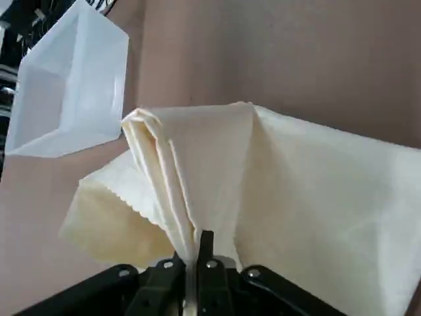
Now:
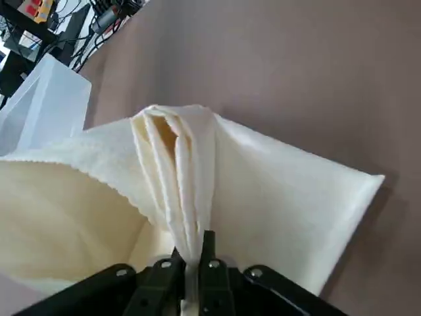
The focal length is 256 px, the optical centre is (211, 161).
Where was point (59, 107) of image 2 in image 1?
[99, 66]
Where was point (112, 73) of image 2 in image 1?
[158, 25]
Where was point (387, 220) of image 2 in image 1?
out of view
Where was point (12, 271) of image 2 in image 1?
hidden
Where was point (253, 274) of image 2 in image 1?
on the gripper
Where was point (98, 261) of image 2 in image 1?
hidden
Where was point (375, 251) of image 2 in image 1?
out of view
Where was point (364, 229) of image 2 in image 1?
out of view
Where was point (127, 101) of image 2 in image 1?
[184, 67]
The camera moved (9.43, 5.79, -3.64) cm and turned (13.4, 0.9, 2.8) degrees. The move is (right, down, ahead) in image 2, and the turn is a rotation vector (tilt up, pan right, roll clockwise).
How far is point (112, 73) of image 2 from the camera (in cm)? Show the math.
Same point in image 1: (158, 25)
Lens distortion: small
Corrected for the turn = (158, 25) rotated by (-13.4, -0.9, -2.8) degrees = (154, 97)
Parallax in x = 154 - 112 = 42 px
Pixels from centre = 154 - 211 = -57 px
Depth = (focal length * move right - pixels from centre * move ahead) / parallax = (256 * 9.43 - (-57) * (-3.64)) / 42 = (2414.08 - 207.48) / 42 = 2206.6 / 42 = 52.5 cm
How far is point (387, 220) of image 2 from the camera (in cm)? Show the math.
Same point in image 1: out of view, so can't triangulate
Depth by eye: about 16.0 cm
